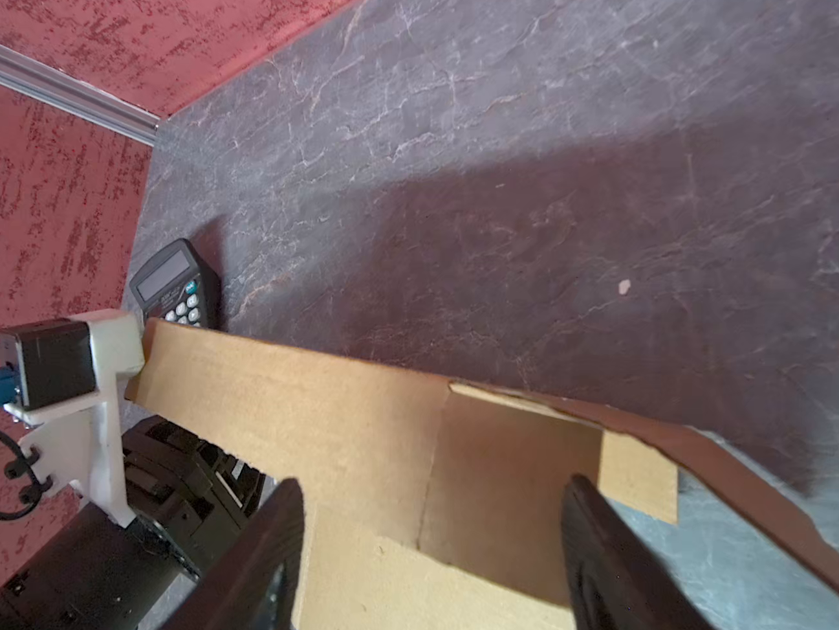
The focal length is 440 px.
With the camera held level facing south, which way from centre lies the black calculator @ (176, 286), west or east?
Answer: East
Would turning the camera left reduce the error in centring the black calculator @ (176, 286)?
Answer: Yes
